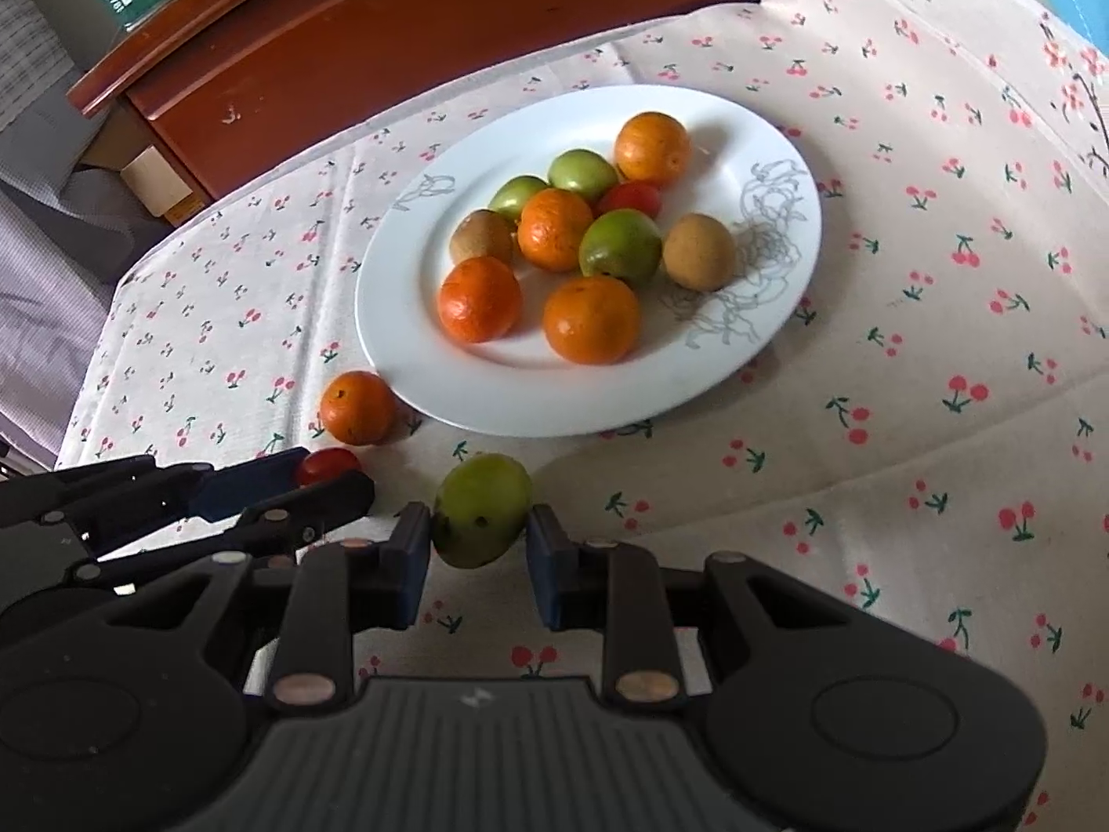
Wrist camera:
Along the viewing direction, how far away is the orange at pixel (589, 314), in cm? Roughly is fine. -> It's 19 cm away.
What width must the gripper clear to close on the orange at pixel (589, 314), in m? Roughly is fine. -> Maybe 0.03 m.
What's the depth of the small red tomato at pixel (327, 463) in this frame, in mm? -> Depth: 212 mm.
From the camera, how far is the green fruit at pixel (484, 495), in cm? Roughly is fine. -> Looks like 14 cm.
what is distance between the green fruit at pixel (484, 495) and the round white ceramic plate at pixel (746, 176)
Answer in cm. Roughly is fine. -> Estimated: 18 cm.
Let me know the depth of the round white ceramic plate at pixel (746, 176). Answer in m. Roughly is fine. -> The camera is 0.22 m from the round white ceramic plate at pixel (746, 176).
